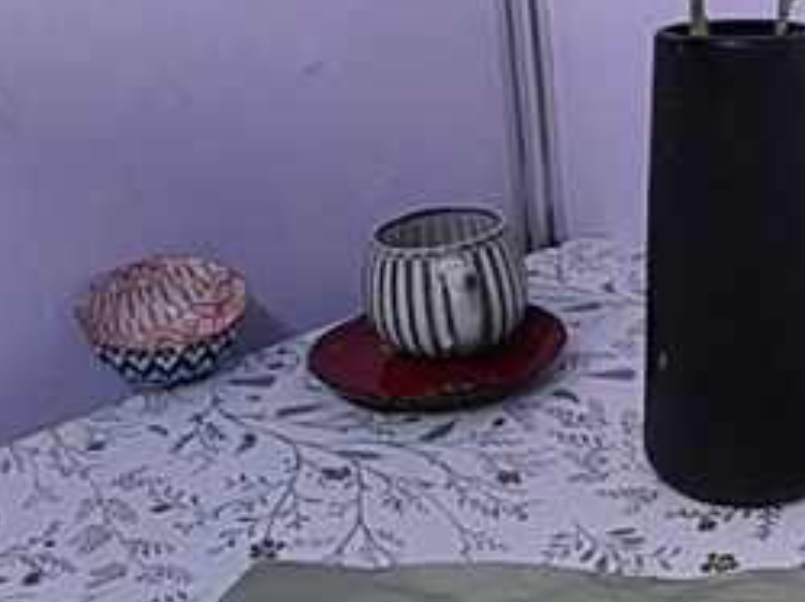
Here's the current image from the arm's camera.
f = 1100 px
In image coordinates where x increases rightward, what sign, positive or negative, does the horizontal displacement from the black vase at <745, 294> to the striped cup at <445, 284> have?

Negative.

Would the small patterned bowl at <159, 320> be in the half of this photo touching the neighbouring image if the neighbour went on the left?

Yes.

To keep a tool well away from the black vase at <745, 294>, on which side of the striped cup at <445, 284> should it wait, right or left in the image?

Left.

